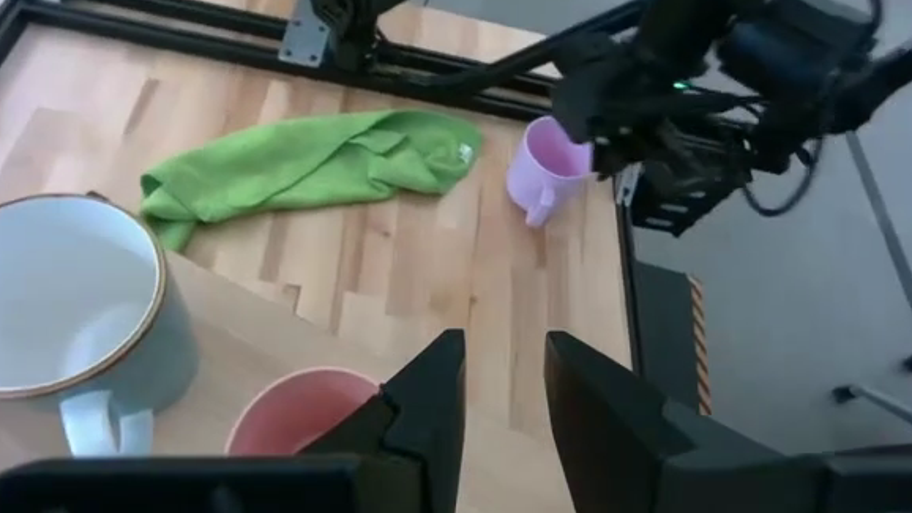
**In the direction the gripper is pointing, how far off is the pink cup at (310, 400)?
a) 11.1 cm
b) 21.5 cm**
a)

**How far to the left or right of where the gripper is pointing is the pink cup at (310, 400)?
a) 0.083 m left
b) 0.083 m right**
a)

